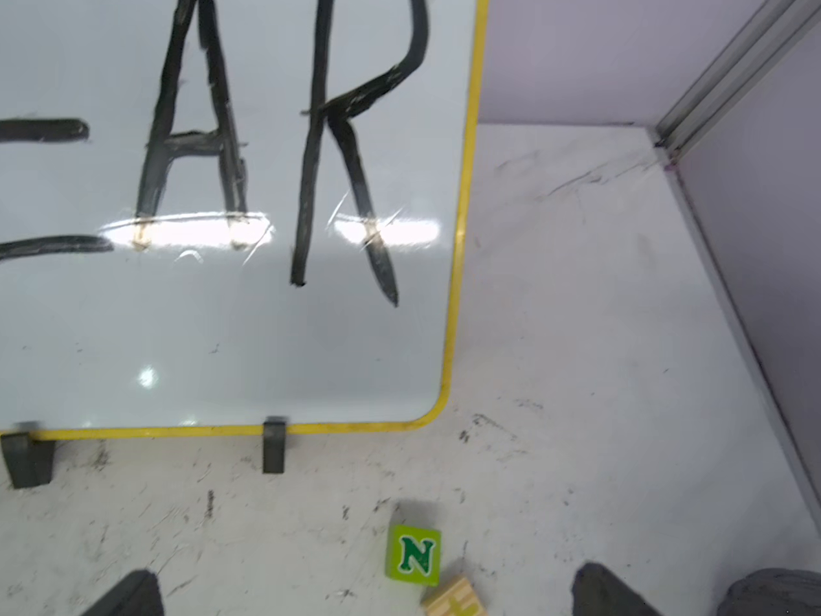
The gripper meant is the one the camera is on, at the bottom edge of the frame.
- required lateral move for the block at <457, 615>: right
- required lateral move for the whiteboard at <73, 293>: left
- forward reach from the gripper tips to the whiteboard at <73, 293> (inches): 6.0
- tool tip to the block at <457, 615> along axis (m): 0.100
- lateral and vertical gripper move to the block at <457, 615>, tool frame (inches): right 2.1; down 6.2
